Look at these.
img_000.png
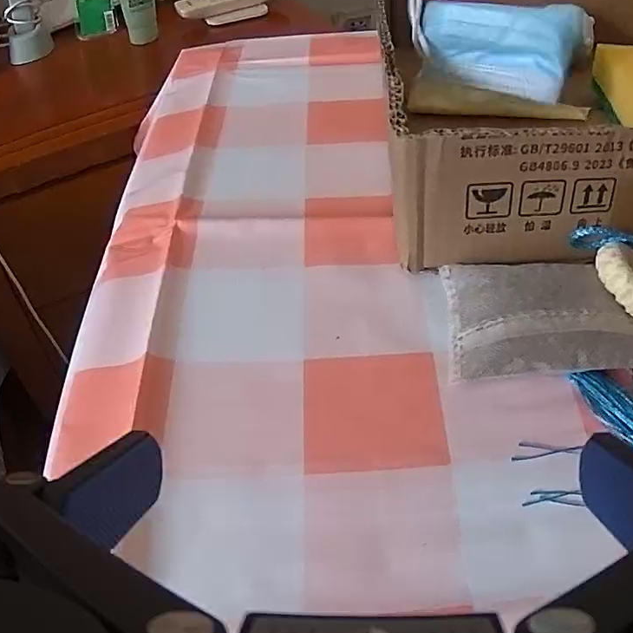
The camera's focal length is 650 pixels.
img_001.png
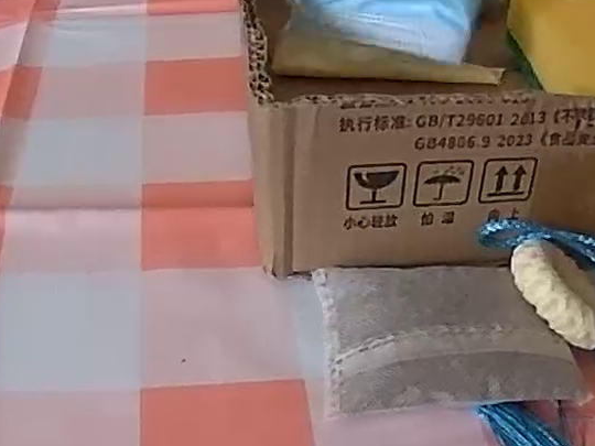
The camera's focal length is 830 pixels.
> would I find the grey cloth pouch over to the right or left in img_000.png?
right
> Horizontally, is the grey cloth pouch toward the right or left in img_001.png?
right
